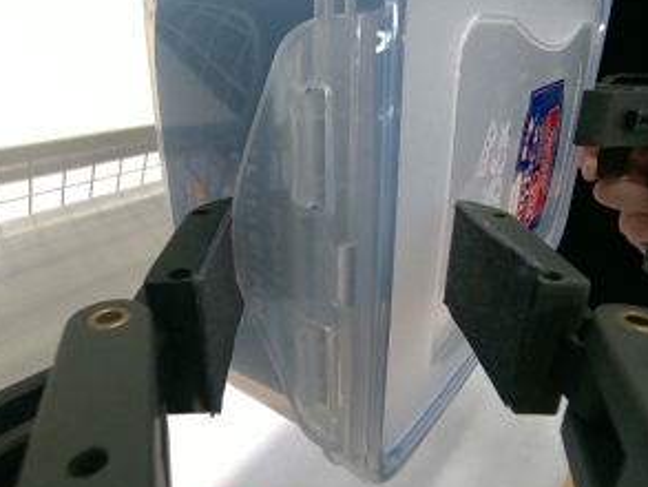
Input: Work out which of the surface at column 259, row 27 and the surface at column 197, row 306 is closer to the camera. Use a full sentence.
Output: Of the surface at column 259, row 27 and the surface at column 197, row 306, the shallower in depth is the surface at column 197, row 306.
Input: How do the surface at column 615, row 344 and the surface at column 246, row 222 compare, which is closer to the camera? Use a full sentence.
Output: Between the surface at column 615, row 344 and the surface at column 246, row 222, the lens is nearest to the surface at column 615, row 344.
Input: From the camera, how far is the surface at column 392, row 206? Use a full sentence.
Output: As far as I can tell, the surface at column 392, row 206 is 3.9 inches from the camera.
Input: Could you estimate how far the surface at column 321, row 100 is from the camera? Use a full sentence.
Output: Measured from the camera, the surface at column 321, row 100 is 3.7 inches away.
